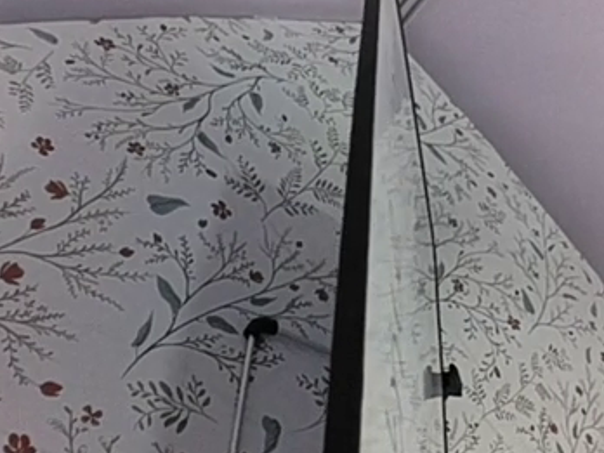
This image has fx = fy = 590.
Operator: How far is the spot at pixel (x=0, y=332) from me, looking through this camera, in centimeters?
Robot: Its depth is about 29.9 cm.
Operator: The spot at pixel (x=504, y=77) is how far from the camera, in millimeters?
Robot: Looks like 822 mm.
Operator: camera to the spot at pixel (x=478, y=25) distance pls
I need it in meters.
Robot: Roughly 0.829 m.
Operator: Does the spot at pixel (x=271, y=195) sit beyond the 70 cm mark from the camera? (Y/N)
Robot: N
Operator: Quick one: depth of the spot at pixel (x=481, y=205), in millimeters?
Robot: 675 mm from the camera.
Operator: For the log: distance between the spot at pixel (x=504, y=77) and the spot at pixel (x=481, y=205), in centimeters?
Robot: 26.1 cm
